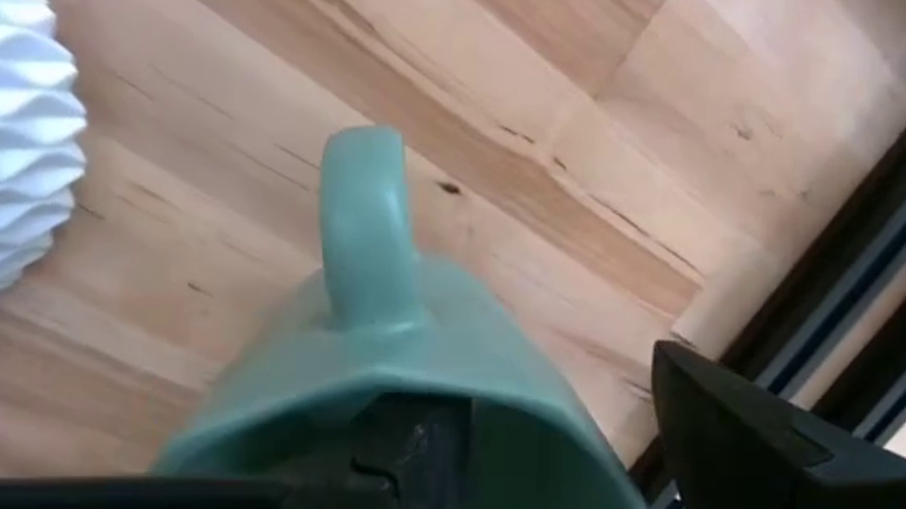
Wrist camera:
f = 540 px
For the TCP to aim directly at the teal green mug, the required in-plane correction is 3 centimeters to the left and 2 centimeters up.
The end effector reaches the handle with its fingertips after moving 3 centimeters to the left, 3 centimeters up and 2 centimeters back.
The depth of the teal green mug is 9 centimeters.
